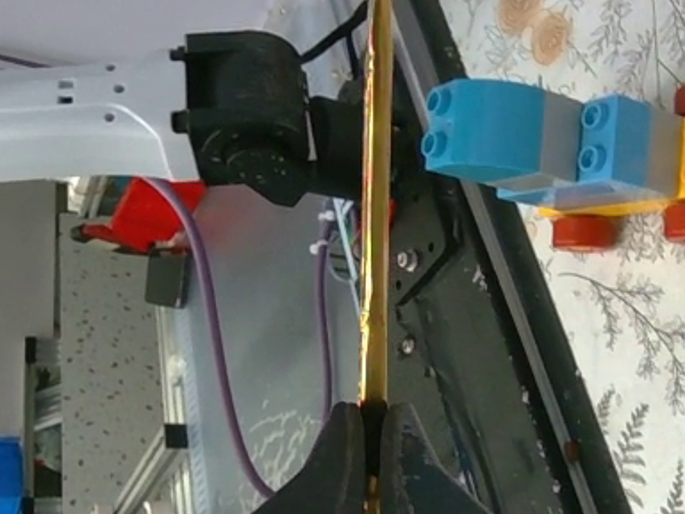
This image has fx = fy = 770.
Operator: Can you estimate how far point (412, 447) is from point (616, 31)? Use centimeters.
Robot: 32.0 centimeters
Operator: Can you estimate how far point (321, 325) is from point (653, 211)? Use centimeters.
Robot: 30.3 centimeters
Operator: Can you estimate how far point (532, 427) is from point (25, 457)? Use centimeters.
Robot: 211.6 centimeters
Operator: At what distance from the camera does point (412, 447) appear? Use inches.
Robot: 4.4 inches
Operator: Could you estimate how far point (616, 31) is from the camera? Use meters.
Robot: 0.374 meters
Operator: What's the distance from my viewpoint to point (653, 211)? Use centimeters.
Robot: 33.8 centimeters
